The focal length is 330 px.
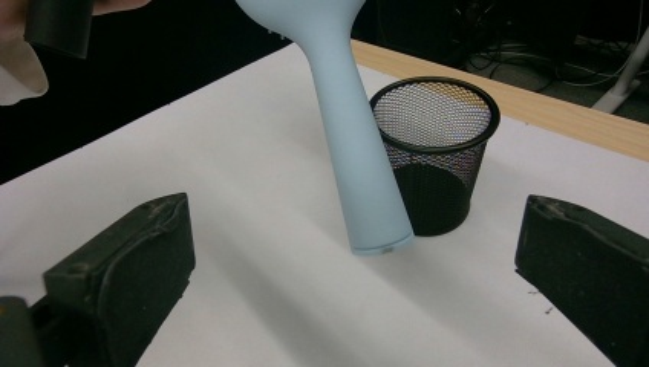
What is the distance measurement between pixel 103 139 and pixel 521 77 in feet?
5.612

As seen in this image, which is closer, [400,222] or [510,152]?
[400,222]

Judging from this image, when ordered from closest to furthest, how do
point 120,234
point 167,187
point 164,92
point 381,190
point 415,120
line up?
point 120,234, point 381,190, point 415,120, point 167,187, point 164,92

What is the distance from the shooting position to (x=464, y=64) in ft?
5.543

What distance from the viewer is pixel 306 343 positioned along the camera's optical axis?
229mm

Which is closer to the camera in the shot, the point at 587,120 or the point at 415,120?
the point at 415,120

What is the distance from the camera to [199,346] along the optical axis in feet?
0.775

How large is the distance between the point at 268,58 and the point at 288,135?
22.1 centimetres

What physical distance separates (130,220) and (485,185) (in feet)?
0.998

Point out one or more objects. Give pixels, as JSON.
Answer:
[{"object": "black mesh cup", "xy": [432, 153]}]

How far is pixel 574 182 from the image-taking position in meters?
0.294

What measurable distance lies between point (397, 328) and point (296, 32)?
0.643ft

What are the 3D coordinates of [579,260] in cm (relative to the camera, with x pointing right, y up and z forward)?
(5.3, -1.6, 6.8)

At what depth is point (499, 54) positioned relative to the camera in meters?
1.720

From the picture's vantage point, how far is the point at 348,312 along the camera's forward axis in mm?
240

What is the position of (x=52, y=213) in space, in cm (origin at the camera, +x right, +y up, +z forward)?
(-28.9, -3.1, 35.2)

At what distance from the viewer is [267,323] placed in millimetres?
242

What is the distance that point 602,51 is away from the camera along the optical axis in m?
1.574
